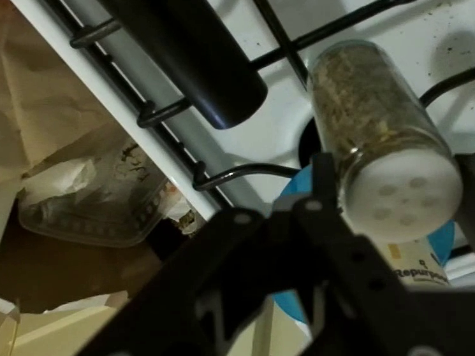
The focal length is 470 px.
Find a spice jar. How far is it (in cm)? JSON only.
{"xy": [397, 171], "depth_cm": 15.0}
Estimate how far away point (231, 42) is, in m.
0.238
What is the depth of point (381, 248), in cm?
23.8
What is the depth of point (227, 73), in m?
0.238
